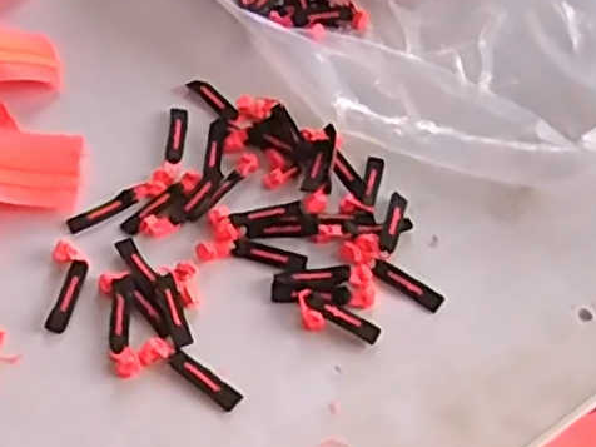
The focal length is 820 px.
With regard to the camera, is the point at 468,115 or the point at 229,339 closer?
the point at 229,339

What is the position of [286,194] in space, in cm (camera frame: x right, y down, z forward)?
(-0.8, -1.9, 52.8)

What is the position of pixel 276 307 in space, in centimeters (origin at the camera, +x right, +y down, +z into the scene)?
(-1.3, 5.0, 49.4)

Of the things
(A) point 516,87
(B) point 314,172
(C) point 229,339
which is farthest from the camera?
(A) point 516,87

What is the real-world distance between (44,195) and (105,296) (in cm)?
8.5

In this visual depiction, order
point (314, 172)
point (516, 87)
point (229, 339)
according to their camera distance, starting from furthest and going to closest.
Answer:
point (516, 87)
point (314, 172)
point (229, 339)

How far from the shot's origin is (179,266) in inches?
19.64

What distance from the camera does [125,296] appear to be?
1.599 feet

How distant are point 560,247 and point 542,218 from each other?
0.074 feet

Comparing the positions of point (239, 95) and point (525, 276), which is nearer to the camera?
point (525, 276)

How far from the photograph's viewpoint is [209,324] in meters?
0.483

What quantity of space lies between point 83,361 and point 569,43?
422 mm

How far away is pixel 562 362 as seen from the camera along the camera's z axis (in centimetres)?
48.1

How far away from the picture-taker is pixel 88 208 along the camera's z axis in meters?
0.524

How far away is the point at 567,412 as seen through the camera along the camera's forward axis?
468 mm

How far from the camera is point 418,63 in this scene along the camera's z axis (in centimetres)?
59.1

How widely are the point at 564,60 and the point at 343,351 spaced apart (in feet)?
0.962

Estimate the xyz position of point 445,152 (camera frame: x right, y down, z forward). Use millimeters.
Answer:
(99, -48, 551)

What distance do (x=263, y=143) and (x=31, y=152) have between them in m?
0.153

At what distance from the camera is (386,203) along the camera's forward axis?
0.536 m

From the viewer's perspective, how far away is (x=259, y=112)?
1.865 feet

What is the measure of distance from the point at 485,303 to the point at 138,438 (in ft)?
0.720
